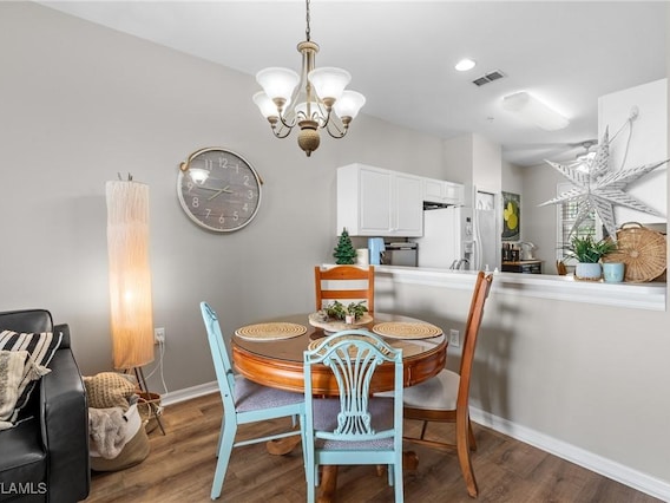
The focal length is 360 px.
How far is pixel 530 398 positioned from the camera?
218 cm

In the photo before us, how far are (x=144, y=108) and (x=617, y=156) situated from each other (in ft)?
10.6

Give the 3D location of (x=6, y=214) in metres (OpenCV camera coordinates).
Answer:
(-2.00, -0.23, 2.21)

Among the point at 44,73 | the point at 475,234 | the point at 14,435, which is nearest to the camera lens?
the point at 14,435

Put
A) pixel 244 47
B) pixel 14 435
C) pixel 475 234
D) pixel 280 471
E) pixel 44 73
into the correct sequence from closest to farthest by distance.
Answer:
pixel 14 435 → pixel 280 471 → pixel 44 73 → pixel 244 47 → pixel 475 234

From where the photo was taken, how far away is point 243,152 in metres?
3.18

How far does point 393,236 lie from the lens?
417cm

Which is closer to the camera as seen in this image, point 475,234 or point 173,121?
point 173,121

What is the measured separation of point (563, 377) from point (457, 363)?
28.3 inches

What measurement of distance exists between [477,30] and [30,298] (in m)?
3.49

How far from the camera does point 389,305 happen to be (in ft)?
10.1

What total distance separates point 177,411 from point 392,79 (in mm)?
3326

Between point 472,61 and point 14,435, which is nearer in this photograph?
point 14,435

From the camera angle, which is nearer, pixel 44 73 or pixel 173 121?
pixel 44 73

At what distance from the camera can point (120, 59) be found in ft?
8.54

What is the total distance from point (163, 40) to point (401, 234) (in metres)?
2.84

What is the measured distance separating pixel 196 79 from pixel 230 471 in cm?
283

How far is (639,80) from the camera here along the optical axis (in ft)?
10.5

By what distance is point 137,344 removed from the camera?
2.32 meters

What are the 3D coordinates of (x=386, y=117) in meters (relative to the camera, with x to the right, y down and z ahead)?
(0.62, -1.60, 4.24)

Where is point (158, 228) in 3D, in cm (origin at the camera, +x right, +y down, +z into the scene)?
(-135, -18, 276)

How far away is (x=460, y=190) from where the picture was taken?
4.79 meters

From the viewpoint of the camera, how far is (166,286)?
2.80 m
